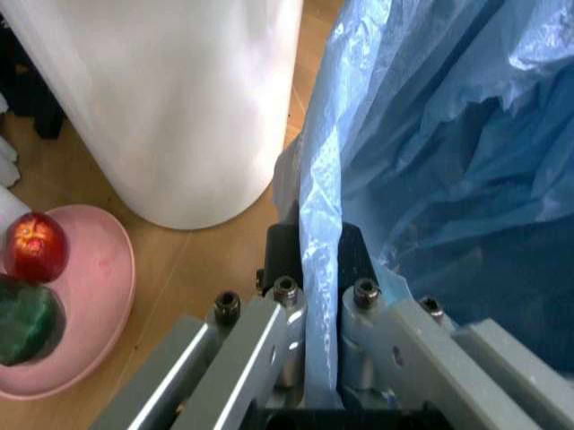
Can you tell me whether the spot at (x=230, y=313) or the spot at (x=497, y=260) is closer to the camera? spot at (x=230, y=313)
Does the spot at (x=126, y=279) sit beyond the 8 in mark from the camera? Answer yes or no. Yes.
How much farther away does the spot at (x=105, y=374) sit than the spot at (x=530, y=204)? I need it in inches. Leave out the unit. 8.4
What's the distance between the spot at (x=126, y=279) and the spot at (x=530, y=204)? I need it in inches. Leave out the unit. 19.1
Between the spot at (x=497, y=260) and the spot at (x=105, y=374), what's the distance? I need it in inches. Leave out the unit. 18.7
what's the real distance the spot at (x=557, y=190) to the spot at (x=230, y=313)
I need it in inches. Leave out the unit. 8.2
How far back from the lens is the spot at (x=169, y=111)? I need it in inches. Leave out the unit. 12.0
